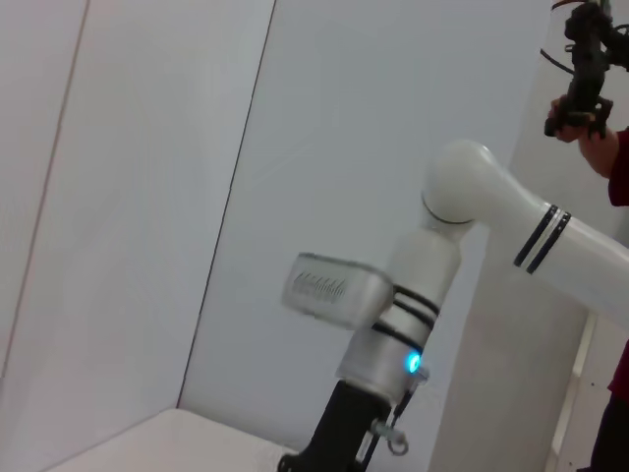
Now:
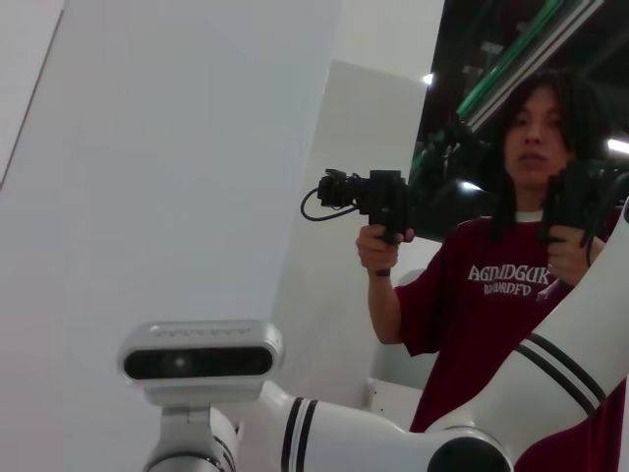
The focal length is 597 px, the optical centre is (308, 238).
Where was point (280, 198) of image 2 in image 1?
[512, 80]
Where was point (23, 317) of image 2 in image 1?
[278, 200]
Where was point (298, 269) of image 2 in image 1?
[524, 158]
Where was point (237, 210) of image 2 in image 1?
[466, 96]
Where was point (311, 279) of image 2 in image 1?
[538, 168]
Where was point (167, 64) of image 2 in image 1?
out of view
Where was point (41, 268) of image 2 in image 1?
[290, 158]
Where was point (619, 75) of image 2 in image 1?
out of view
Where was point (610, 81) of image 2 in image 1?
out of view
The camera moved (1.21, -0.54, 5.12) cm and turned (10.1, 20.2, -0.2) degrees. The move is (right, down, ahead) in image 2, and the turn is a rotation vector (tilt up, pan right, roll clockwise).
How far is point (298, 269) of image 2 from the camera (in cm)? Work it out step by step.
Match in image 1: (524, 158)
Lens distortion: small
Without the rotation = (524, 158) rotated by (-10.1, -20.2, 0.2) degrees = (304, 267)
Shift in x = 304 - 298 = 6 px, too small to triangulate
Depth by eye ~ 203.2 cm
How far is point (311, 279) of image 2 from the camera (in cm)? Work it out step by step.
Match in image 1: (538, 168)
Lens distortion: small
Without the rotation = (538, 168) rotated by (-10.1, -20.2, 0.2) degrees = (316, 276)
Shift in x = 316 - 311 = 5 px, too small to triangulate
Depth by eye ~ 202.8 cm
